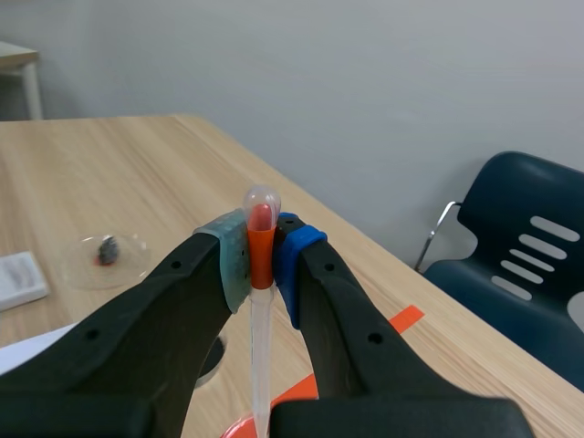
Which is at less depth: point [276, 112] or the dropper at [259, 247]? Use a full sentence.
Of point [276, 112] and the dropper at [259, 247], the one in front from the camera's view is the dropper at [259, 247].

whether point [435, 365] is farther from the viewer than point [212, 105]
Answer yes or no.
No

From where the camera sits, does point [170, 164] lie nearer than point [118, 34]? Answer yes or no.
Yes

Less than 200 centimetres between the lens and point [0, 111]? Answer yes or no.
Yes

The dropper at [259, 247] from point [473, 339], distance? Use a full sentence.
The distance of the dropper at [259, 247] from point [473, 339] is about 39.9 centimetres.

